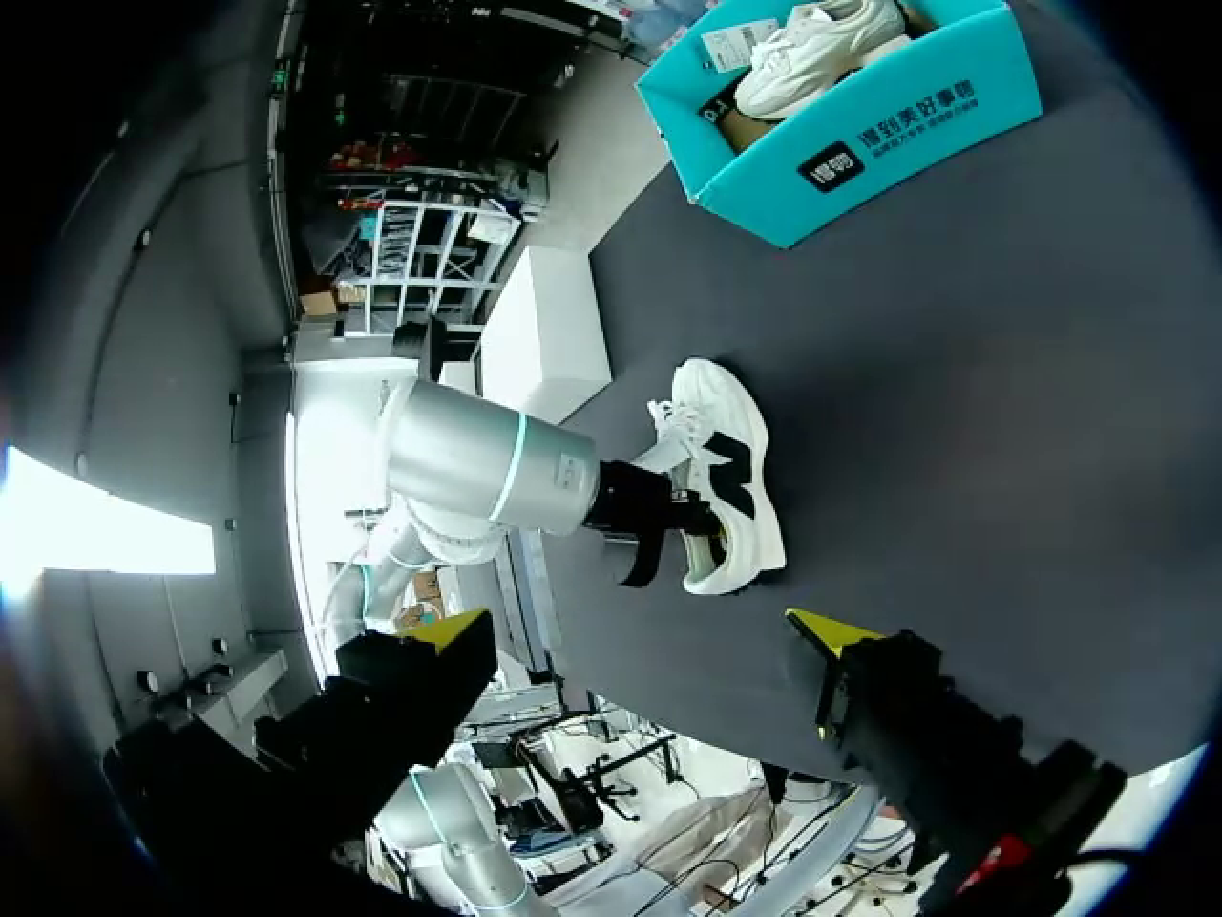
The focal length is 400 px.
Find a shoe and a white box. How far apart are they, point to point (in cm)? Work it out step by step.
Shoe: pixel (711, 415), depth ≈ 46.1 cm
White box: pixel (541, 342), depth ≈ 64.8 cm
Offset across the image ≈ 29.5 cm
Depth offset = 64.8 − 46.1 = 18.7 cm
Distance = √(offset across the image² + depth offset²) = √(29.5² + 18.7²) = 34.9 cm
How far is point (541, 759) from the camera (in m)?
4.095
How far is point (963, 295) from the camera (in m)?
0.253
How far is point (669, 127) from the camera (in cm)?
34.3
